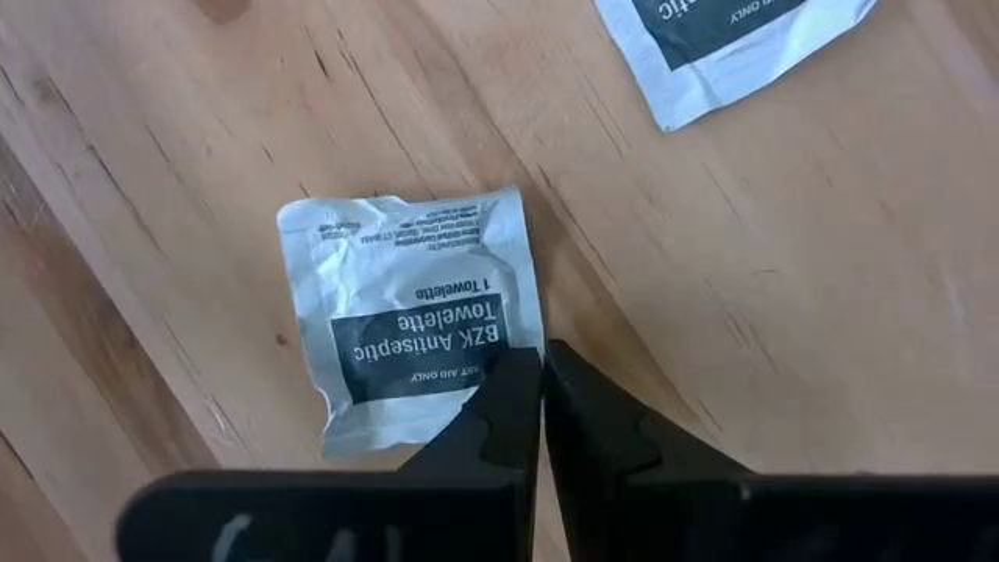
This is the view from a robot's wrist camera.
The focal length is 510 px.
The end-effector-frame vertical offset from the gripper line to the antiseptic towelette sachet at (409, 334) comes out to 1.5 cm up.
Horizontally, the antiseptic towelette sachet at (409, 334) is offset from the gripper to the left.
